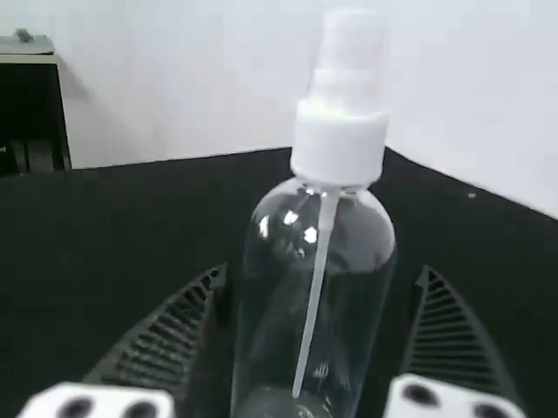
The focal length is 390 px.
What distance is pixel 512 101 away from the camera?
360 millimetres

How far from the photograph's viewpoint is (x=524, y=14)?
33.3cm

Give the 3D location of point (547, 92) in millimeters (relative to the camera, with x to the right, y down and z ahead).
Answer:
(232, -96, 335)

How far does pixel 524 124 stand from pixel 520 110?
1.4 centimetres

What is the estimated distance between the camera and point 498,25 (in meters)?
0.35

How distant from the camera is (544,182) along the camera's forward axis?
355mm

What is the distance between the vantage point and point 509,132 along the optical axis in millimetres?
369

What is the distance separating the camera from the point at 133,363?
0.09m

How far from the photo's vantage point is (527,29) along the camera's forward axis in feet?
1.10

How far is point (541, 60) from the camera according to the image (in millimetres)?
332

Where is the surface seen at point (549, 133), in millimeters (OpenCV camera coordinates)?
(238, -63, 342)

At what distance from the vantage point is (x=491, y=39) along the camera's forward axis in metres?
0.36

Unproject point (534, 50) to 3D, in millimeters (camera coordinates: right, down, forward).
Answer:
(220, -132, 335)
